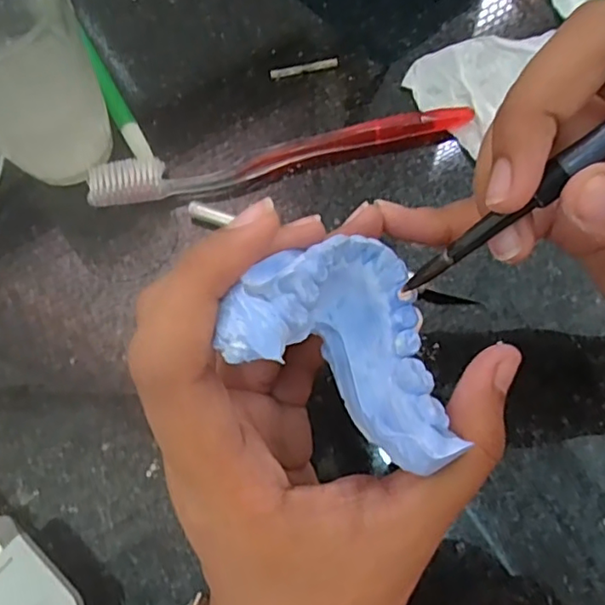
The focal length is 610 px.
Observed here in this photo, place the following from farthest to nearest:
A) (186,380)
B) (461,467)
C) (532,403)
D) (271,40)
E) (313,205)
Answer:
(271,40) → (313,205) → (532,403) → (461,467) → (186,380)

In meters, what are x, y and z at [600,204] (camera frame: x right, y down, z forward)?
(0.070, -0.023, 0.141)

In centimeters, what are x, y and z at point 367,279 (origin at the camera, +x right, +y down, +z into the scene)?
(1.8, -0.6, 16.7)

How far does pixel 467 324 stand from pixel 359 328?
11.4cm

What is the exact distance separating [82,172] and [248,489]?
205 millimetres

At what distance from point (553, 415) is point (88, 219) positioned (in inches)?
8.99

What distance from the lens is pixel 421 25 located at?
325mm

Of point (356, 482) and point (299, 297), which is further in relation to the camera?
point (356, 482)

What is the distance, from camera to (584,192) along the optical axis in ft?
0.463

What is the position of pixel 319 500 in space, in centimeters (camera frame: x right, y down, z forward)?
(0.4, 5.1, 15.6)

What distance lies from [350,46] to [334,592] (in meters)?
0.272

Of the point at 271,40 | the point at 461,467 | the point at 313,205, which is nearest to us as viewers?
the point at 461,467

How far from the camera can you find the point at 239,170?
29.6cm

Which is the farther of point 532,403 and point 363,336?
point 532,403

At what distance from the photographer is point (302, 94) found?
1.026 ft

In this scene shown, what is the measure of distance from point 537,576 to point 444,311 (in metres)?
0.110

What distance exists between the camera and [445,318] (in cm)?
26.9

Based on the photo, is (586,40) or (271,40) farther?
(271,40)

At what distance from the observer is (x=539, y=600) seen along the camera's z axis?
22.9cm

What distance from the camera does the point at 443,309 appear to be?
271mm

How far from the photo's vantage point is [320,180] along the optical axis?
0.297 meters

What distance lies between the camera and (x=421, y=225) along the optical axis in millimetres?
181

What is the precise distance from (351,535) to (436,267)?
0.072 meters
